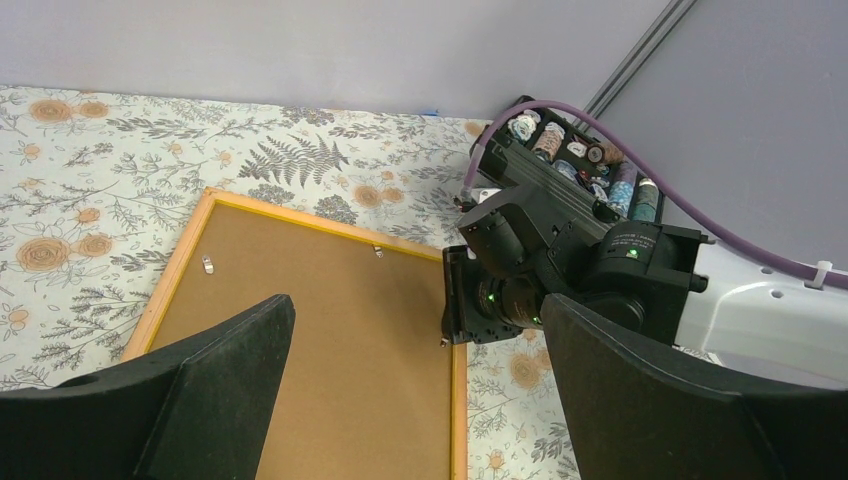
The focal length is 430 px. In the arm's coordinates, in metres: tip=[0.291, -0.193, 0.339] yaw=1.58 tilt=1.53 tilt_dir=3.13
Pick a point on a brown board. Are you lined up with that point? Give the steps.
Brown board: pixel (369, 410)
Spot straight below the gripper: (293, 467)
Error right in the picture ≈ 0.066 m
Error up in the picture ≈ 0.056 m
Picture right, in the arm's axes = (cos(yaw), sin(yaw)) = (cos(1.58), sin(1.58)) = (-0.009, 1.000)
Picture up, in the arm's axes = (-sin(yaw), cos(yaw)) = (-1.000, -0.009)
Move = error right · picture right + error up · picture up = 0.066 · (-0.009, 1.000) + 0.056 · (-1.000, -0.009) = (-0.057, 0.065) m
Target = tip + move = (0.291, -0.193) + (-0.057, 0.065) = (0.234, -0.128) m
Length of the move = √((-0.057)² + 0.065²) = 0.086 m
Lined up (within 0.02 m)? 0.086 ≥ 0.02, so no
